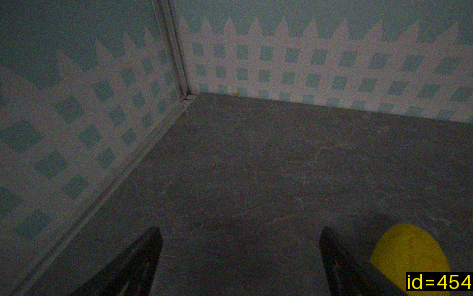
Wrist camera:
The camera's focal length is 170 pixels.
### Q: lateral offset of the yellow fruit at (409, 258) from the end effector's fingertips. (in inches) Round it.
Right 6 inches

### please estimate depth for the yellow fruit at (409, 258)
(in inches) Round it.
6 inches

